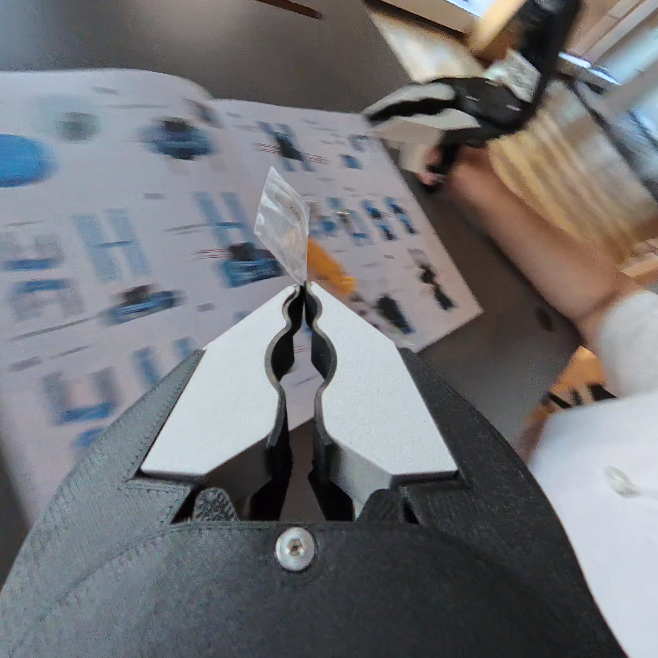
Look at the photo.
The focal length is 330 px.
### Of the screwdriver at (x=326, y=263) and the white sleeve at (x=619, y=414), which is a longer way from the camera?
The white sleeve.

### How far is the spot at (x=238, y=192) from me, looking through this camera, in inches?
Around 10.0in.

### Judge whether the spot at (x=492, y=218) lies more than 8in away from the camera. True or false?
True.

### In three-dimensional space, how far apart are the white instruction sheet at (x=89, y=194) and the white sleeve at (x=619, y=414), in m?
Around 0.479m.

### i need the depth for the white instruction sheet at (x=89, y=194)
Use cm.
Around 19.9cm.

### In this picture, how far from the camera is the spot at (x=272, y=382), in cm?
Around 8.5cm.

